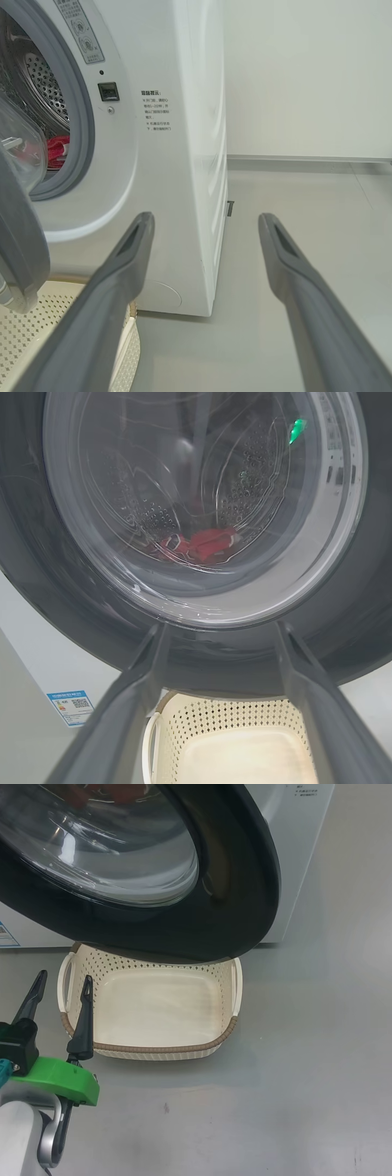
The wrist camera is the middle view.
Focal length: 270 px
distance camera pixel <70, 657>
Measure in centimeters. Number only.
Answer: 41.5
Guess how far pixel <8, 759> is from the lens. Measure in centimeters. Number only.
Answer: 49.7
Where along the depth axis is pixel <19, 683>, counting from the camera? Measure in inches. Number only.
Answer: 25.3
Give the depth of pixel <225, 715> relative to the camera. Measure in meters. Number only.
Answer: 0.473
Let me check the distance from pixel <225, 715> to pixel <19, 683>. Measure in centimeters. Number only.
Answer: 50.3
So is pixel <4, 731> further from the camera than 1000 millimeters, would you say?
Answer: No.
